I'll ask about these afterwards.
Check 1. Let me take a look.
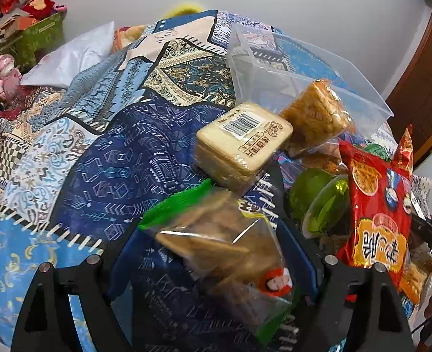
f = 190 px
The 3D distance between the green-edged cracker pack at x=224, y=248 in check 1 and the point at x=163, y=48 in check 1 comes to 324 millimeters.
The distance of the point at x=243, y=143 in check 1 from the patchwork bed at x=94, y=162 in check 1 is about 137 millimeters.
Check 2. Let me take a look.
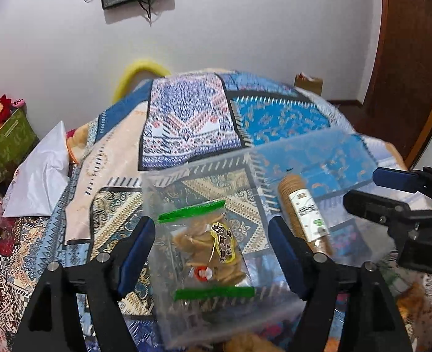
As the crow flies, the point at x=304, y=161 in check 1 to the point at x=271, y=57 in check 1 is 277 millimeters.
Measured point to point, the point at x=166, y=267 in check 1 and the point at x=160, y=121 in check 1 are 137 millimeters apart.
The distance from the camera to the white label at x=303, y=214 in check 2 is 182 millimeters.
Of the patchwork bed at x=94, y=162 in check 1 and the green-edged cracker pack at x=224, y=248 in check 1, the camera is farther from the patchwork bed.
